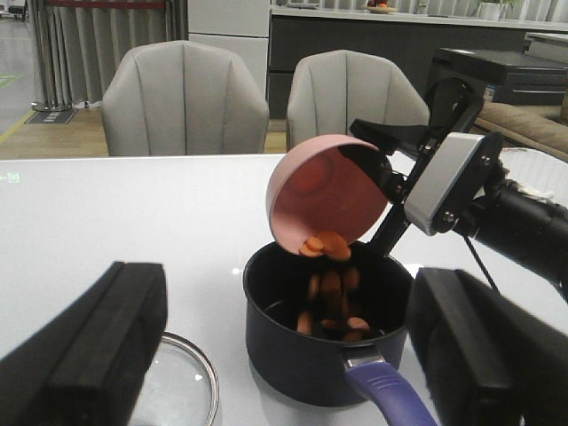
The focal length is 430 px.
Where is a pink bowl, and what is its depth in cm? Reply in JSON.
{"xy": [325, 203], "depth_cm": 47.0}
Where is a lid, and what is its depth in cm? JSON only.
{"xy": [177, 391], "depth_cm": 40.6}
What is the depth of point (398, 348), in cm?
38.5
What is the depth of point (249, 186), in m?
0.82
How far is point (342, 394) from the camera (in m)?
0.39
